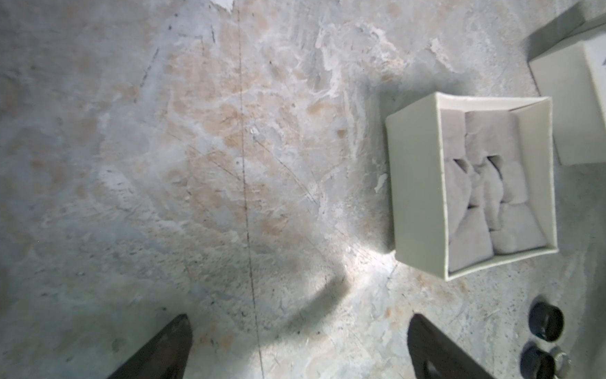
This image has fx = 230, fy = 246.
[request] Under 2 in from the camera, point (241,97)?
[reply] No
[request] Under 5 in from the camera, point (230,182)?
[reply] Yes
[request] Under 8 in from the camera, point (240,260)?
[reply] Yes
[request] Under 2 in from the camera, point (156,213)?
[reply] No
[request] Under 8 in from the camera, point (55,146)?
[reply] Yes
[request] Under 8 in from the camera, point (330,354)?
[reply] Yes
